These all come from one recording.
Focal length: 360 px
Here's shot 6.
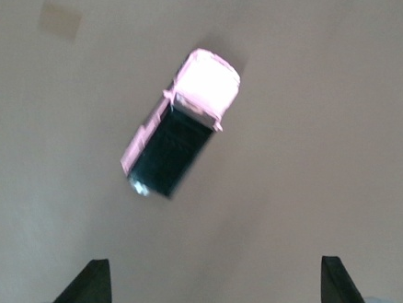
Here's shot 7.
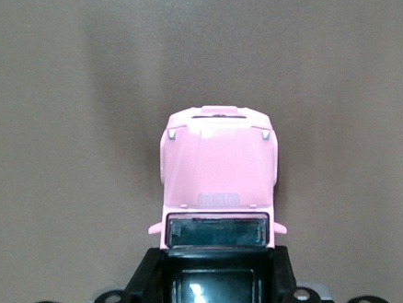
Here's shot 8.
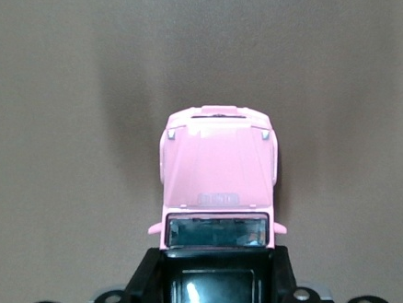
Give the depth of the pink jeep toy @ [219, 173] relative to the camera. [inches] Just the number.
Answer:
6.0
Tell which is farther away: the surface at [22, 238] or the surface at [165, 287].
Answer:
surface at [22, 238]
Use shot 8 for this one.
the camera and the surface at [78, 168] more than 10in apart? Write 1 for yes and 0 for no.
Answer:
0
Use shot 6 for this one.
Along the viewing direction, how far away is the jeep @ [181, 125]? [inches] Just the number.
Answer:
11.5
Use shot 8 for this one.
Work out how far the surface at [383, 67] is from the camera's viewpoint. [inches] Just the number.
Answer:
6.2
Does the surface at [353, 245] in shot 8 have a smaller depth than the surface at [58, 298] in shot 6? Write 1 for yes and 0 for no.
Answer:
0
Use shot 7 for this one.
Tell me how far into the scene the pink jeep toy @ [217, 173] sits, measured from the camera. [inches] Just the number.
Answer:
5.8
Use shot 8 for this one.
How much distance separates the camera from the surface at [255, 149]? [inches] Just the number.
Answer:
5.9
